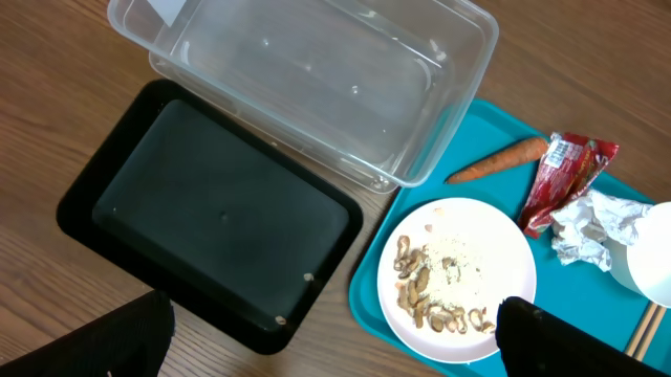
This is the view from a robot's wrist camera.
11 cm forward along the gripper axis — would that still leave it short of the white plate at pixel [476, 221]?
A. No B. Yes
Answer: B
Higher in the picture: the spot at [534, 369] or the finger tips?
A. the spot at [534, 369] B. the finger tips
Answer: B
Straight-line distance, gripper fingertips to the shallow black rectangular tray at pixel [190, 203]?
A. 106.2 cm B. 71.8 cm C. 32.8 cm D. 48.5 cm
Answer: C
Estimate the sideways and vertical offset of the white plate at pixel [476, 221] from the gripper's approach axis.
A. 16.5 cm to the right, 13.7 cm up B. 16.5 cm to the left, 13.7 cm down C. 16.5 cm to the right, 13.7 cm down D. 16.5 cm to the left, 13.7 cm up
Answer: C
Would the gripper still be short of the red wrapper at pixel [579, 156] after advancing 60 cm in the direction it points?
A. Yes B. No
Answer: B
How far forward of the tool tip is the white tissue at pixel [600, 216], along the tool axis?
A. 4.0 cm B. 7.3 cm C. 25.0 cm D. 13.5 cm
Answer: C
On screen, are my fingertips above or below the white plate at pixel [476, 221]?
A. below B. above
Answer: A
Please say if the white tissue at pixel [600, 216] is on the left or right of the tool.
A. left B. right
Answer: B
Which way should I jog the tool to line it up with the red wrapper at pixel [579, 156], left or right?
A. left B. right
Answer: B
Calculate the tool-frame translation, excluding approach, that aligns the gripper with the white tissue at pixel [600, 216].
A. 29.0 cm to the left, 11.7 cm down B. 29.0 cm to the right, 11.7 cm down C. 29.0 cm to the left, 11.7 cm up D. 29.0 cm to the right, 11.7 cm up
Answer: B
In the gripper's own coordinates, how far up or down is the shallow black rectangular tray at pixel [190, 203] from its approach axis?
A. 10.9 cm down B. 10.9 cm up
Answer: A
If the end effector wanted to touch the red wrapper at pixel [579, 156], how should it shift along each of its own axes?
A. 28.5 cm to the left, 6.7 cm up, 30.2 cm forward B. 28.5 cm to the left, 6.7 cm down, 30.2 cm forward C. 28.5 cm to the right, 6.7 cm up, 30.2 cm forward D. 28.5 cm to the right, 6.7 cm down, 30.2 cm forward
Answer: D
